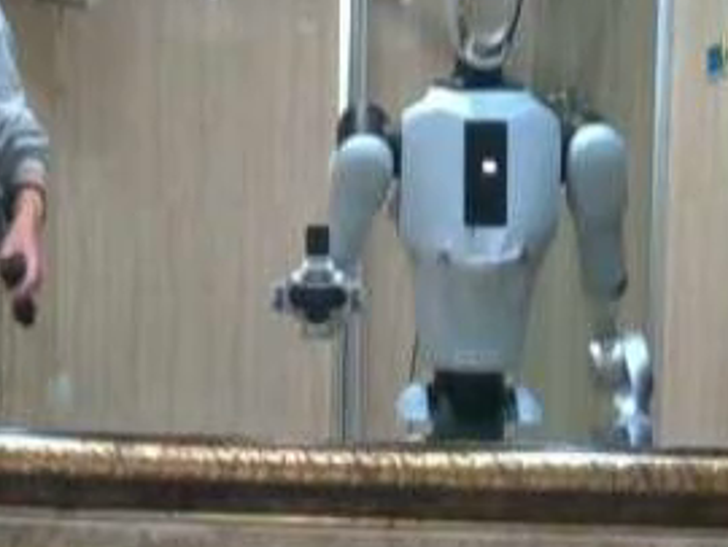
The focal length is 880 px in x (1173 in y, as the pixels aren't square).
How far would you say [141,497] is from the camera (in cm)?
51.3

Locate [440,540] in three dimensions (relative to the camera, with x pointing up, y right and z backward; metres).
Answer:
(-0.119, 0.045, -0.531)

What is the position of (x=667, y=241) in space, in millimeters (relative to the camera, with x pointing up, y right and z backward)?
(34, 433, -1315)

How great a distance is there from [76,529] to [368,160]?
52.0 centimetres

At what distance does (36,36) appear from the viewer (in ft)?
9.378

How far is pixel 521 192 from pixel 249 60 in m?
2.240

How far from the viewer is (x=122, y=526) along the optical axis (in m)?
0.514

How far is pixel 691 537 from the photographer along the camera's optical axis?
0.552 m

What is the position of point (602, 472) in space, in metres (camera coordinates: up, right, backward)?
(-0.091, 0.143, -0.548)

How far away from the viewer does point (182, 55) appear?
304.7cm

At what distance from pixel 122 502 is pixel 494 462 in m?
0.220

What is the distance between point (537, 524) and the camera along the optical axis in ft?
1.785

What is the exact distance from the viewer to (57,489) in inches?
19.95

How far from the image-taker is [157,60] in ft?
9.975

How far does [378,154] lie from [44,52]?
229.0cm

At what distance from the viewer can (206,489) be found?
20.33 inches
